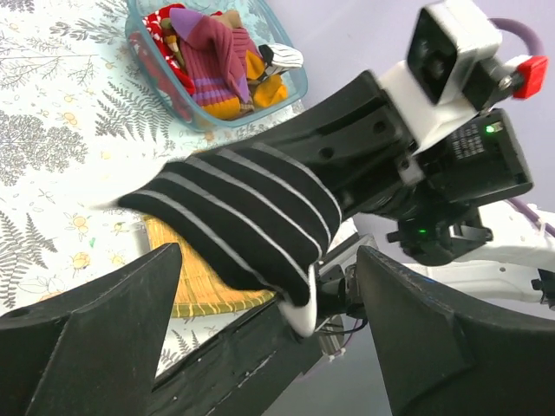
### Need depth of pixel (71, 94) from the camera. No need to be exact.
16 in

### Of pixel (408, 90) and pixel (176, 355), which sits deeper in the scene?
pixel (176, 355)

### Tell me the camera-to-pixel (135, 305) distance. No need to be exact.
4 in

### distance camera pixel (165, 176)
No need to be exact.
7 in

